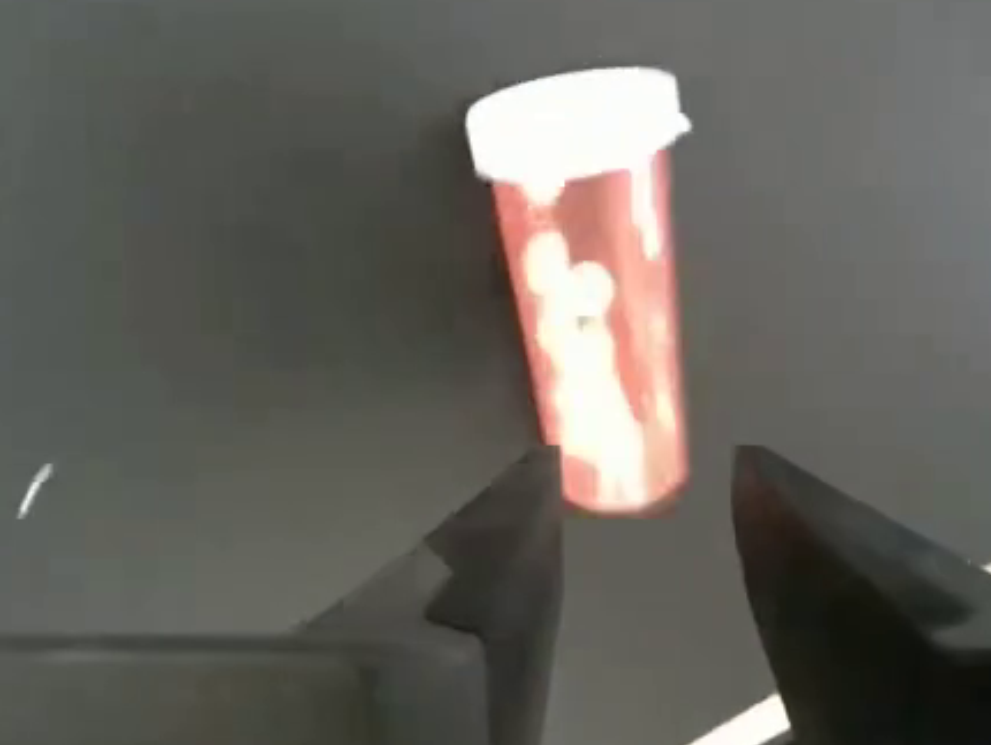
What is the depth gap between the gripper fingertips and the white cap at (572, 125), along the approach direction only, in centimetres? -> The white cap at (572, 125): 1.3 centimetres.
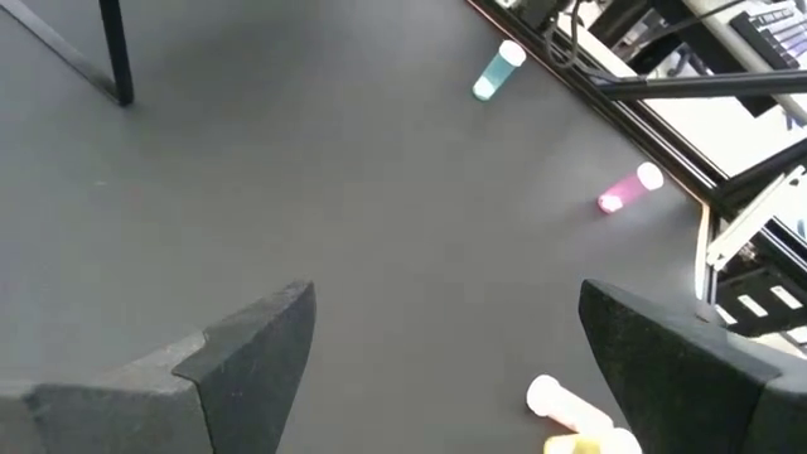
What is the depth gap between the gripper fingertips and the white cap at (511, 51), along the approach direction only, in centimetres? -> The white cap at (511, 51): 35.7 centimetres.
